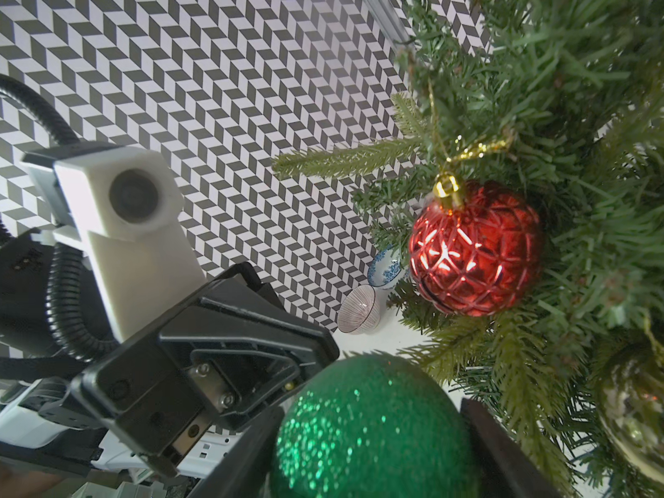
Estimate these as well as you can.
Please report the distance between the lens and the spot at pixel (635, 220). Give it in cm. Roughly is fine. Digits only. 8
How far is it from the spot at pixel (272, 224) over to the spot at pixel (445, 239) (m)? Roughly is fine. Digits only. 0.59
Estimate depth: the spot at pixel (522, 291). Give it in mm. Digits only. 111
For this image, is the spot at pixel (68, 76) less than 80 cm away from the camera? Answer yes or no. Yes.
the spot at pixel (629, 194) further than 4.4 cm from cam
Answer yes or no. Yes.
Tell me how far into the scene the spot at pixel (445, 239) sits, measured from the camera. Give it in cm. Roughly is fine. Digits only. 11
